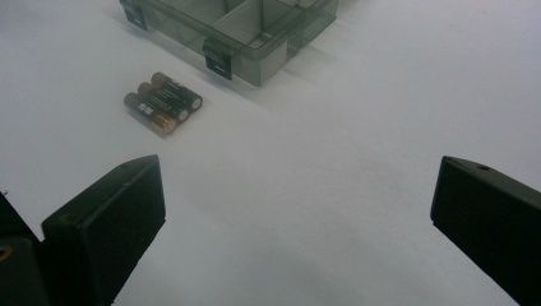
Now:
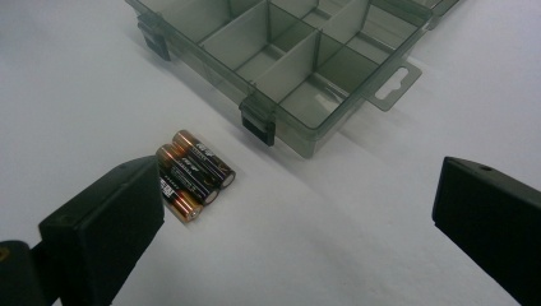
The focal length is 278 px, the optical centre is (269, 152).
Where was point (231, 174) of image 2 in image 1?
[198, 98]
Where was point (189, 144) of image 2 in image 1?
[164, 80]
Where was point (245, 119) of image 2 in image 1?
[207, 58]
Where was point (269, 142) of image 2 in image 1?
[227, 73]
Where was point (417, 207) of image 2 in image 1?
[342, 113]
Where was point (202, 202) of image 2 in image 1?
[176, 117]
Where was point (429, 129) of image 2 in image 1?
[351, 64]
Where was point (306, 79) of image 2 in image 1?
[257, 37]
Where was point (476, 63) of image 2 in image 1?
[386, 21]
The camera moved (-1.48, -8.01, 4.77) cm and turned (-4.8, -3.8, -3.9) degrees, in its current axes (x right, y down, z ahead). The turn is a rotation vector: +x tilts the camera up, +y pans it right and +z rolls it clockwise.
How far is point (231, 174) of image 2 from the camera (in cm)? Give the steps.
In image 1: (198, 98)
Lens distortion: small
Without the rotation = (198, 98) rotated by (4.8, 3.8, 3.9) degrees = (221, 70)
Parallax in y = 70 - 174 = -104 px
Pixels from centre = 70 - 152 = -82 px
Depth = (focal length * move down - pixels from centre * move ahead) / parallax = (278 * (-8.01) - (-82) * 4.77) / (-104) = (-2226.78 - (-391.14)) / (-104) = -1835.64 / (-104) = 17.7 cm
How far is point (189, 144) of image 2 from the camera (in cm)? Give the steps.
In image 1: (164, 80)
Lens distortion: small
Without the rotation = (164, 80) rotated by (4.8, 3.8, 3.9) degrees = (188, 50)
Parallax in y = 50 - 144 = -94 px
Pixels from centre = 50 - 152 = -102 px
Depth = (focal length * move down - pixels from centre * move ahead) / parallax = (278 * (-8.01) - (-102) * 4.77) / (-94) = (-2226.78 - (-486.54)) / (-94) = -1740.24 / (-94) = 18.5 cm
